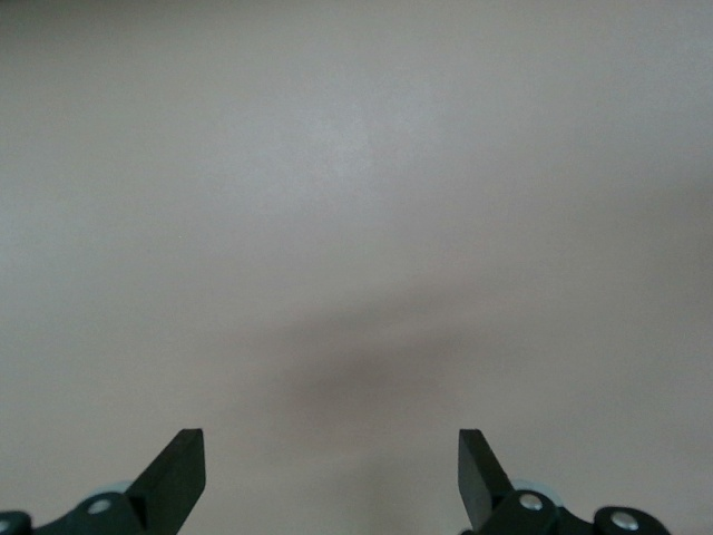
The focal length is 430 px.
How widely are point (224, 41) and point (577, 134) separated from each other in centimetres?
45.8

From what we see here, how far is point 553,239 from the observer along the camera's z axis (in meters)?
0.57

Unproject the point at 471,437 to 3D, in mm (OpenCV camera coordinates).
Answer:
(38, 57, 148)

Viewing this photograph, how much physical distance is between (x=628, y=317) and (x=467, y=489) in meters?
0.56

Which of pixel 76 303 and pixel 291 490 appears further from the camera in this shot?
pixel 291 490

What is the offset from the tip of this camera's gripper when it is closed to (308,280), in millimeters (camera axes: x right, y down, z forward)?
(-58, -52, 409)

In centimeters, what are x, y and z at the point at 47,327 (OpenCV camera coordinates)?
(-42.4, 7.4, 58.0)

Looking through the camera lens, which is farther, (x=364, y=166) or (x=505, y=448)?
(x=505, y=448)

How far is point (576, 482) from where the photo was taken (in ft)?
2.02

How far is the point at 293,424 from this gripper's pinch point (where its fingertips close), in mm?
470

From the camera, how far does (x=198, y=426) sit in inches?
23.69

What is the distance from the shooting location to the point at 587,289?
57.6cm

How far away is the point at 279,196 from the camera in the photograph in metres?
0.56

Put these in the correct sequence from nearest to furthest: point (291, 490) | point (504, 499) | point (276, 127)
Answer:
point (504, 499) < point (276, 127) < point (291, 490)

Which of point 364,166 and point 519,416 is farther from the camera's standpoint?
point 519,416

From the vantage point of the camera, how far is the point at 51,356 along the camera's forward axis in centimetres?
58.6

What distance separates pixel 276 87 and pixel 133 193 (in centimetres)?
23.0

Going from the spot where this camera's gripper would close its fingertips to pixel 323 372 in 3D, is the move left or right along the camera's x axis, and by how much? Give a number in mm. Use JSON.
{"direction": "left", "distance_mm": 39}

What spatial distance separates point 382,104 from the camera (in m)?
0.54

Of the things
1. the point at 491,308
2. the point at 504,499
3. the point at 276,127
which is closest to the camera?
the point at 504,499

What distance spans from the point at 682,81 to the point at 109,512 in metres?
0.70

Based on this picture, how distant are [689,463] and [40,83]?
3.313 feet

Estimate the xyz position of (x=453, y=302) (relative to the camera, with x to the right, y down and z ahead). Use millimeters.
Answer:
(126, 40, 578)

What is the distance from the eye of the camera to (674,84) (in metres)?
0.54

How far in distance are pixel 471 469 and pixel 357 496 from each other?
55.3 cm

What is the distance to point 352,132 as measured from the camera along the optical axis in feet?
1.79

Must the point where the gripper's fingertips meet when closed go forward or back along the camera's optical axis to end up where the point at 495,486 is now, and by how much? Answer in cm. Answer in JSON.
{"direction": "back", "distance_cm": 5.1}
